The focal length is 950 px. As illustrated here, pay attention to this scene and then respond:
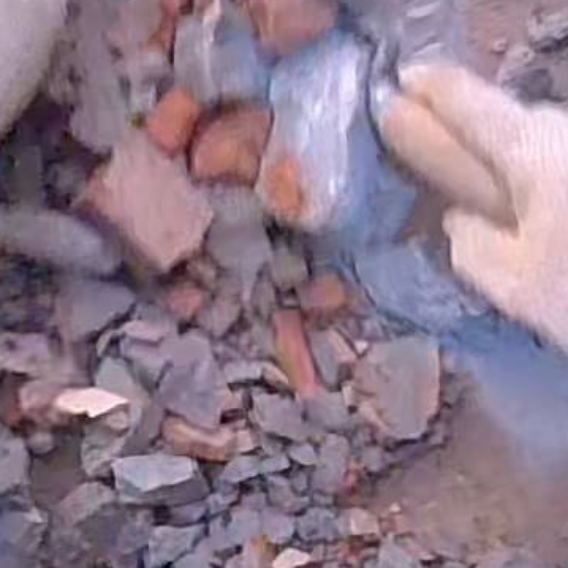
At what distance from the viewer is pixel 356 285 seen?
494 mm

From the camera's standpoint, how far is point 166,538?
485mm

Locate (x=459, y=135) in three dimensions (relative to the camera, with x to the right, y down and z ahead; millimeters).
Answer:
(75, -65, 424)

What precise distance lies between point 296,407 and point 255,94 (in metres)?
0.161

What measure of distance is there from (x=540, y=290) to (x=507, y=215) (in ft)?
0.123

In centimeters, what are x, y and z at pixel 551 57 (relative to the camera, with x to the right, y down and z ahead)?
(13.3, -11.4, 49.7)

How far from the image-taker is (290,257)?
0.496 metres

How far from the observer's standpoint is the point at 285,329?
1.631 feet

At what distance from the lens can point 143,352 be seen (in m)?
0.470

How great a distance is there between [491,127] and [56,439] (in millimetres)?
272

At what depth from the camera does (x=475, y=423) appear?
0.510 metres

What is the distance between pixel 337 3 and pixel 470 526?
0.274 meters

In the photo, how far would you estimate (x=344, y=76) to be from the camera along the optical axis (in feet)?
1.492

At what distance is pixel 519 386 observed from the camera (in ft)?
1.673

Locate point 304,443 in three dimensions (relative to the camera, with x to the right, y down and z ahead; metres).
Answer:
(0.009, 0.082, 0.492)

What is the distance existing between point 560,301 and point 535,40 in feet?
0.558

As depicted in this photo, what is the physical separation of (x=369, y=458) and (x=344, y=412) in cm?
2.6

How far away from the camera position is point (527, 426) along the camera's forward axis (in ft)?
1.674
